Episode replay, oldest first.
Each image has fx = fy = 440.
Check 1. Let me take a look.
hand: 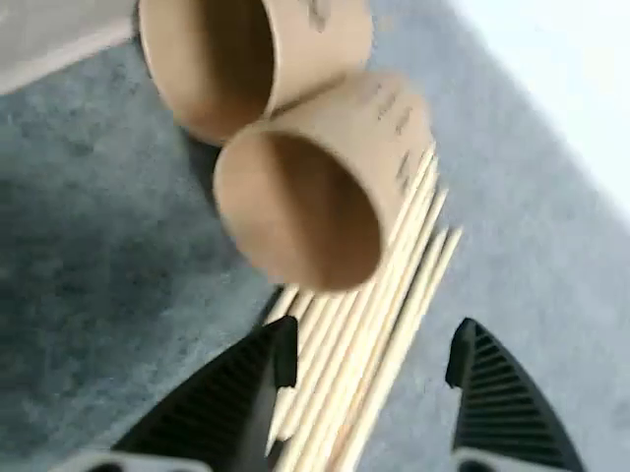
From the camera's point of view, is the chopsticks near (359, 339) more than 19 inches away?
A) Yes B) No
B
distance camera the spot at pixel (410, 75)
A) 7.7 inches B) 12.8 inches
B
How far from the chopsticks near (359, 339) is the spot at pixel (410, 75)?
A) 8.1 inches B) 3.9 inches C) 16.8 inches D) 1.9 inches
A
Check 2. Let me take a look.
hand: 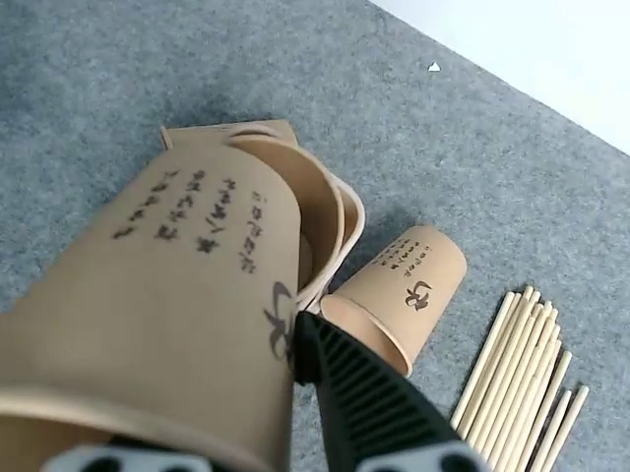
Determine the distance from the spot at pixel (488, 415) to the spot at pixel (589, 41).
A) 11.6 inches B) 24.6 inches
A
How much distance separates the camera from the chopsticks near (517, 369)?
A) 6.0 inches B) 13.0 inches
B
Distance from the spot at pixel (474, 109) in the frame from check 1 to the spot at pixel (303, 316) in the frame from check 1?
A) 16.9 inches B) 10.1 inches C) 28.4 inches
B
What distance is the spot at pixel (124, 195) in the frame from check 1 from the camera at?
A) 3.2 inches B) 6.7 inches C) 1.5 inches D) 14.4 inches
B
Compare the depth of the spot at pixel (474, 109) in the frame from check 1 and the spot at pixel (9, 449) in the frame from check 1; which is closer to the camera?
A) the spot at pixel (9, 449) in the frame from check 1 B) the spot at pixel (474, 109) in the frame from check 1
A
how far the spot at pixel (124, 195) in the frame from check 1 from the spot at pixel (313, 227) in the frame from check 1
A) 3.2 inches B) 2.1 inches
A
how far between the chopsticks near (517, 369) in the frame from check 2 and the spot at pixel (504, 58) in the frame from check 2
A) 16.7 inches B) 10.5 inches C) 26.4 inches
B
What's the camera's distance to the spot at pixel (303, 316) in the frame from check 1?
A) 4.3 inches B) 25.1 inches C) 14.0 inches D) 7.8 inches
D
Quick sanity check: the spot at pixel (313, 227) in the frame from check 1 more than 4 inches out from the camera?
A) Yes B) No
A
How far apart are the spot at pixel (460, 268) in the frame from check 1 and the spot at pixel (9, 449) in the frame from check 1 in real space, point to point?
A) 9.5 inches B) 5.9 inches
A
